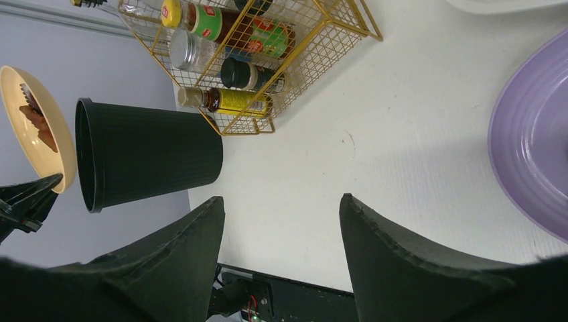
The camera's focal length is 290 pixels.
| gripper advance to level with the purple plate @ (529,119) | 12 cm |
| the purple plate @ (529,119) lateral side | right |
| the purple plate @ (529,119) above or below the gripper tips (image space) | above |
